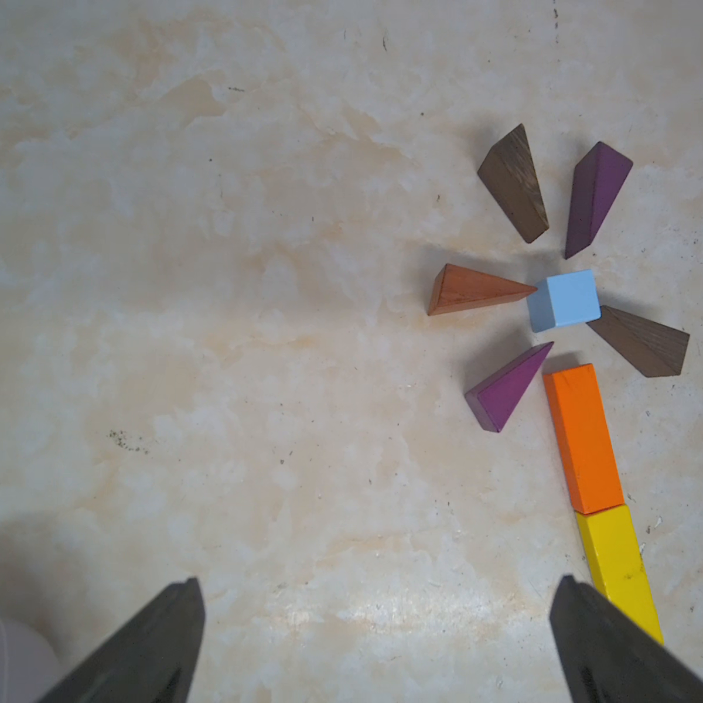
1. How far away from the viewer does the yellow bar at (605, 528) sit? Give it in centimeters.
Approximately 25 centimeters
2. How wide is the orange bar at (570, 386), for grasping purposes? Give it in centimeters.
Approximately 3 centimeters
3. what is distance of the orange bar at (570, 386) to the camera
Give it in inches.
Approximately 10 inches
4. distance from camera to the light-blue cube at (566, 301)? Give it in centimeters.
Approximately 24 centimeters
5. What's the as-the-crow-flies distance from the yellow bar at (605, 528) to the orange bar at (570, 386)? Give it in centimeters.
Approximately 9 centimeters
